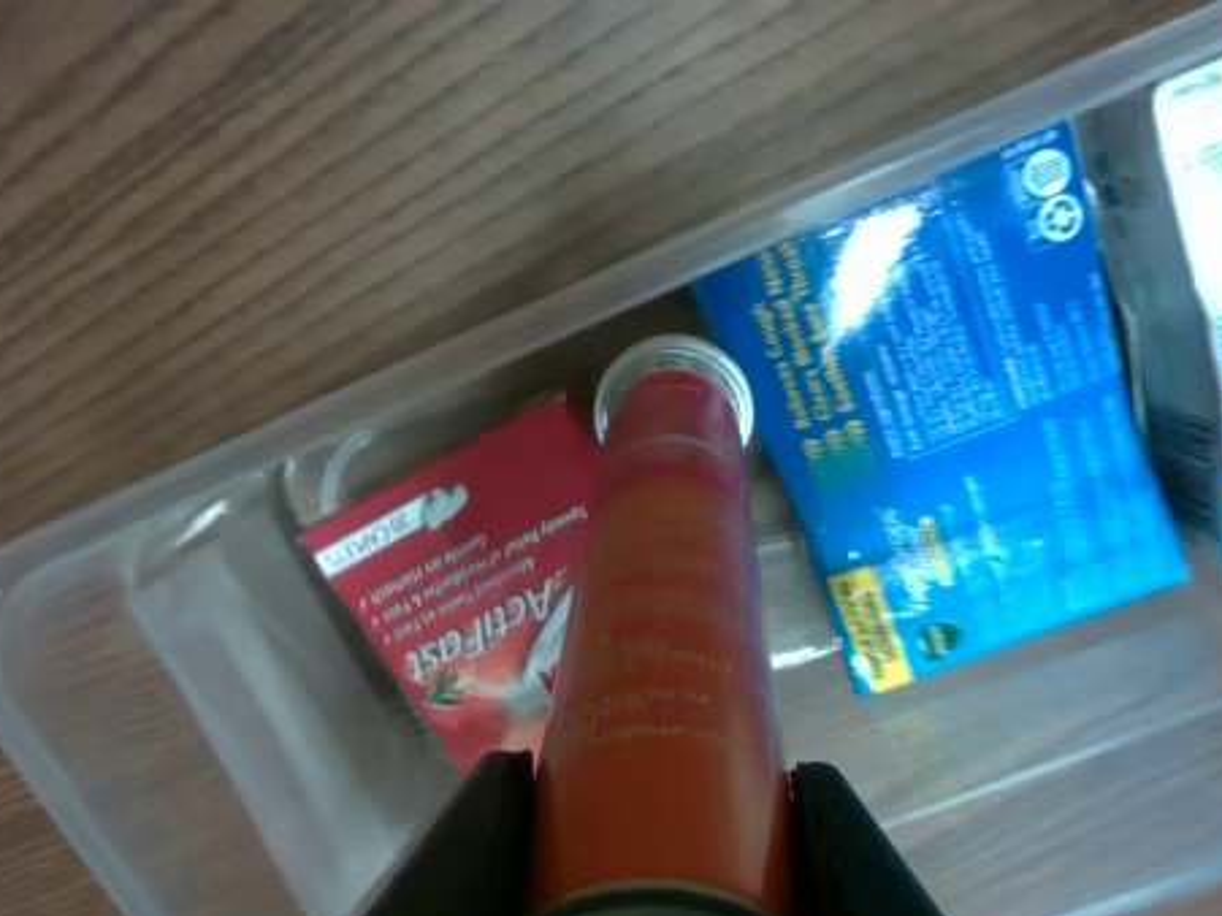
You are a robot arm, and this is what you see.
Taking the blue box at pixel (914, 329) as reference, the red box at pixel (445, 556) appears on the left side in the photo.
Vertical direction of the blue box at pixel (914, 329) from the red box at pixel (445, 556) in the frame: up
